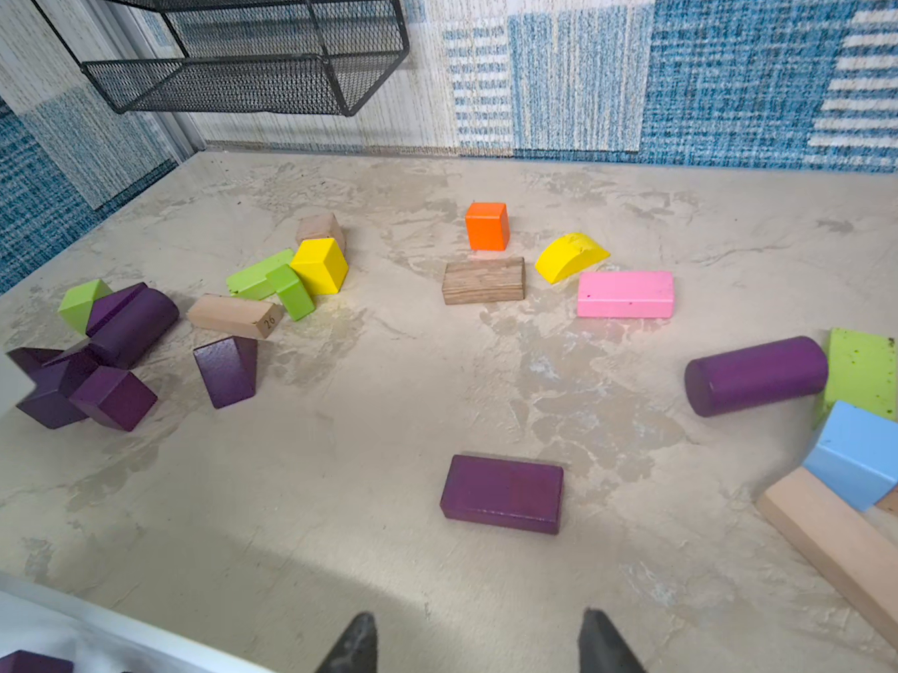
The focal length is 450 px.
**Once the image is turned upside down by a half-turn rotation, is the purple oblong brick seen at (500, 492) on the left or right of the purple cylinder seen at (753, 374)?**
Right

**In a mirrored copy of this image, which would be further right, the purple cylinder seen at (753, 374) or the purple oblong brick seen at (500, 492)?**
The purple oblong brick

